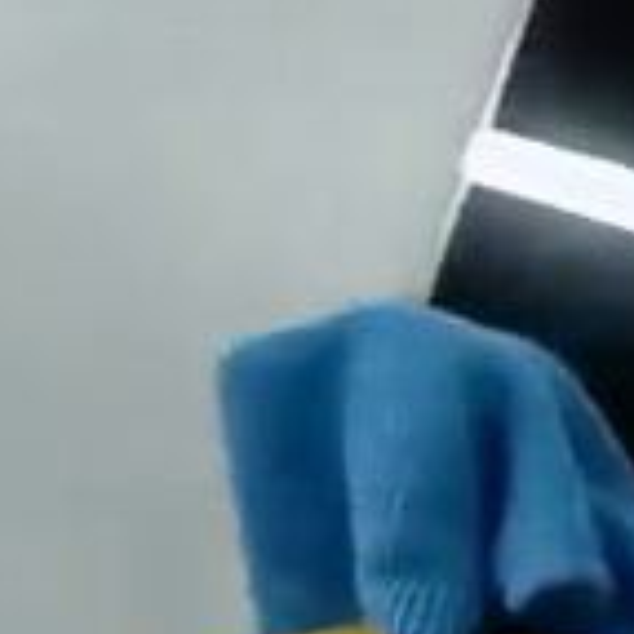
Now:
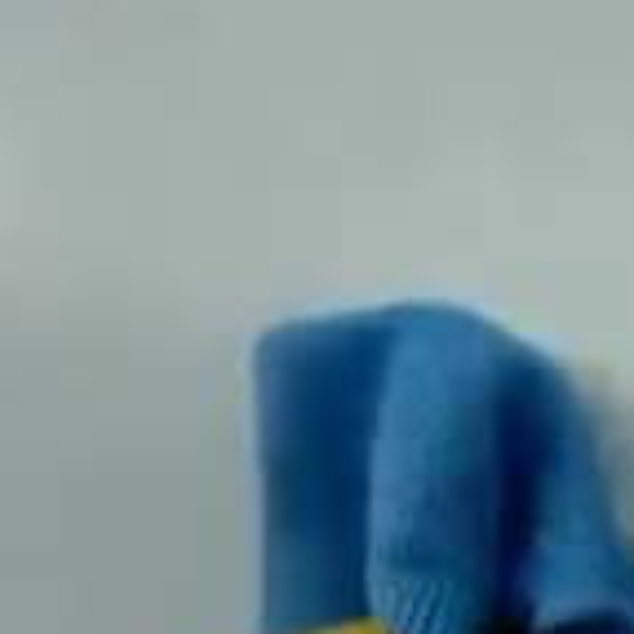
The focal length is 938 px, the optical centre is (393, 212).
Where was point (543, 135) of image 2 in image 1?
out of view
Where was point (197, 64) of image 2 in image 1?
out of view
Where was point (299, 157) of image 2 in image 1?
out of view
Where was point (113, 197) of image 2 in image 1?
out of view
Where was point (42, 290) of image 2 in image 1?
out of view
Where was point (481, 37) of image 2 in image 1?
out of view
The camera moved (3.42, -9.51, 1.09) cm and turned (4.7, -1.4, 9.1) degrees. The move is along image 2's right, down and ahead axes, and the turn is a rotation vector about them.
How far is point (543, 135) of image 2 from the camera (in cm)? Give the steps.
Match in image 1: out of view, so can't triangulate
Depth ≈ 15.0 cm
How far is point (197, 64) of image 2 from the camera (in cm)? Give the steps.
Match in image 1: out of view, so can't triangulate
Depth ≈ 19.3 cm
